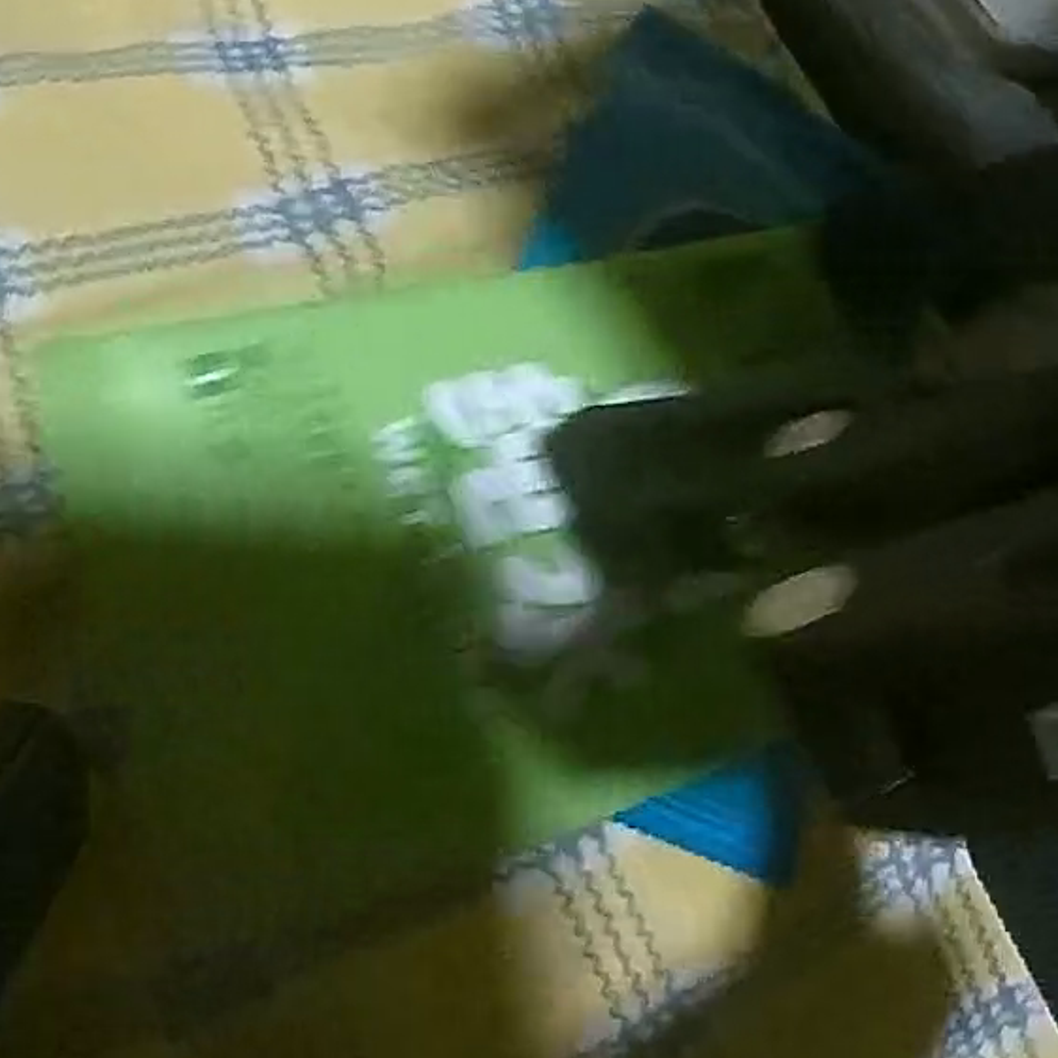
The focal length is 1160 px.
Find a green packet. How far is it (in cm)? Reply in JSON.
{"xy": [359, 655], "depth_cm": 12.7}
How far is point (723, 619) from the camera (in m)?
0.146
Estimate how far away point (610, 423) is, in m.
0.143
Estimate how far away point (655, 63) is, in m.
0.182
